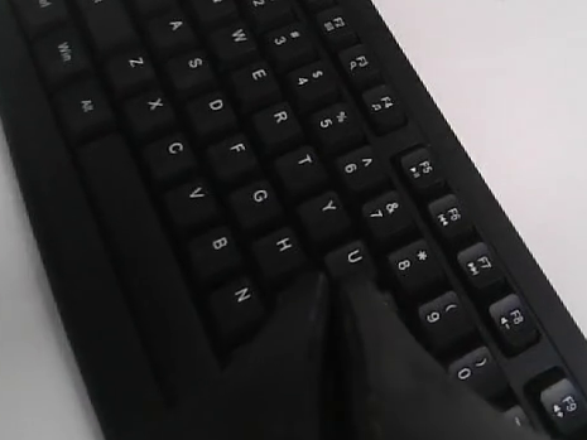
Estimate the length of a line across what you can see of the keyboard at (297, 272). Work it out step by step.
True size ≈ 14.7 cm
Endpoints: (93, 401), (471, 163)
Size in the image = √((471 - 93)² + (401 - 163)²) = 447 px
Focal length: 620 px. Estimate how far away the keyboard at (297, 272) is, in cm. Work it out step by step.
Distance = focal length · true size / size in the image = 620 · 14.7 / 447 = 20.4 cm
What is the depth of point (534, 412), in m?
0.192
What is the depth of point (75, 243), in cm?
20.6
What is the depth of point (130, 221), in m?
0.206
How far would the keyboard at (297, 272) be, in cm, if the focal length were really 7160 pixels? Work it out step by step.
Distance = focal length · true size / size in the image = 7160 · 14.7 / 447 = 235.5 cm
